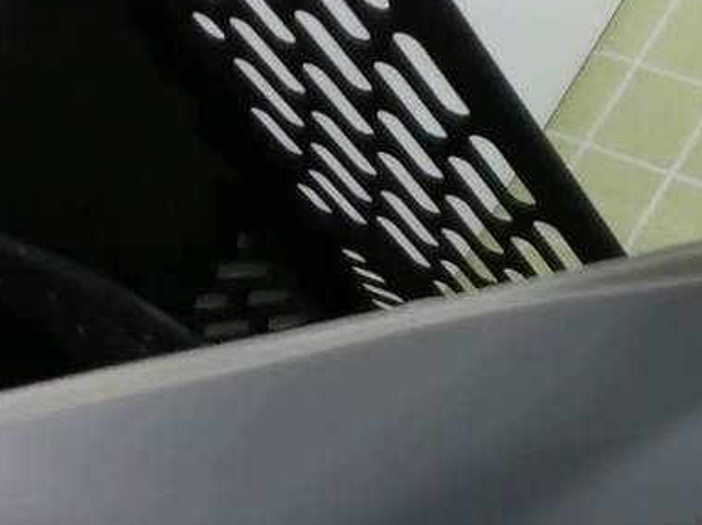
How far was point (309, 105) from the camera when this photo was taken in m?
0.32

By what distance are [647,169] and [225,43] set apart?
272 mm

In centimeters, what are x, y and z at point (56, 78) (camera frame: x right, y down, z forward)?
(-7.8, -4.9, 30.1)

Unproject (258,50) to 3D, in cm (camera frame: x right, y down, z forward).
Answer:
(-2.6, -5.9, 31.3)

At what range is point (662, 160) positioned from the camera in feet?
1.74

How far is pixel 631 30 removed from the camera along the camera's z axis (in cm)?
57.8

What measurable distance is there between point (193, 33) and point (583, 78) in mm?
298

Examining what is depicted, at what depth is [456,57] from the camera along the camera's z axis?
256 millimetres

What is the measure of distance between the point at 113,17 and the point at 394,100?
8.2cm

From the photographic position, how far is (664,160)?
1.735ft

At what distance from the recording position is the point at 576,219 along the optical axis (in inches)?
10.88

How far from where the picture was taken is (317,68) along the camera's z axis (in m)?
0.30

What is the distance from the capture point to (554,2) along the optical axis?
1.754 feet

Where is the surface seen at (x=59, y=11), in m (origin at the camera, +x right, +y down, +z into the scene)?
(-0.075, -0.065, 0.295)

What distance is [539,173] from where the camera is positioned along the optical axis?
0.27 m

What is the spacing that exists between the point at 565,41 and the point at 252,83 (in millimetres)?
269
